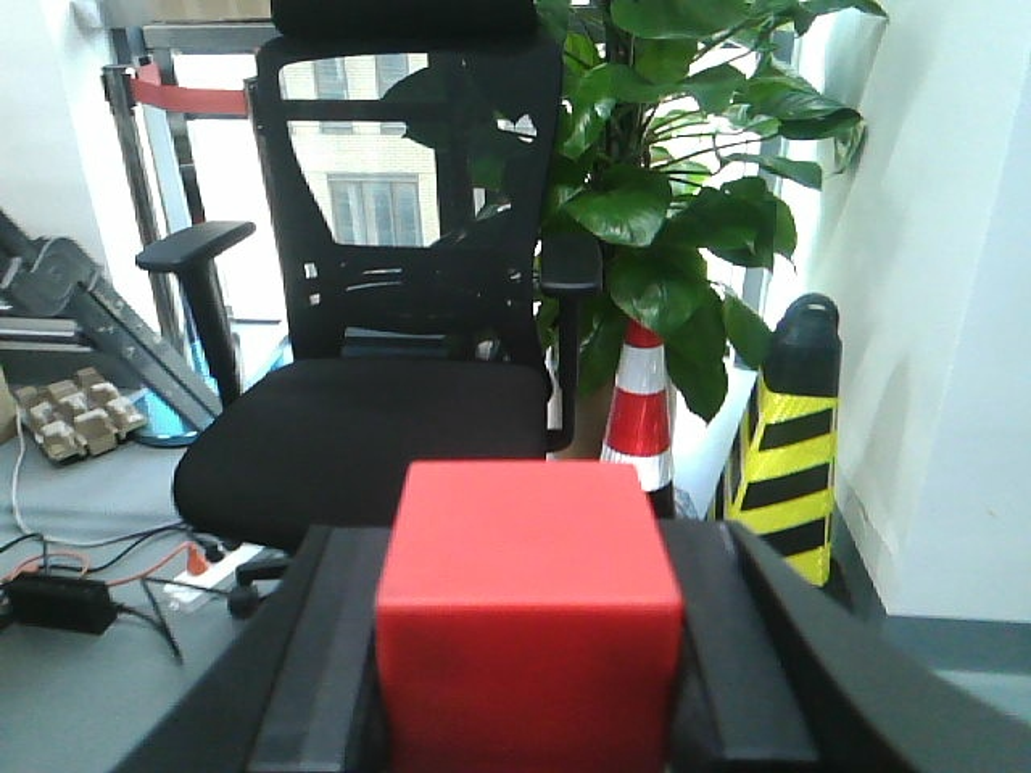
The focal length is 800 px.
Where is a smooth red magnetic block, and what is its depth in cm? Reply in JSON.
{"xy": [532, 607], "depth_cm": 7.8}
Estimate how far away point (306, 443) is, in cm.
119.0
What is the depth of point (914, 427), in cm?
123.4
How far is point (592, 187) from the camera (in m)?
1.379
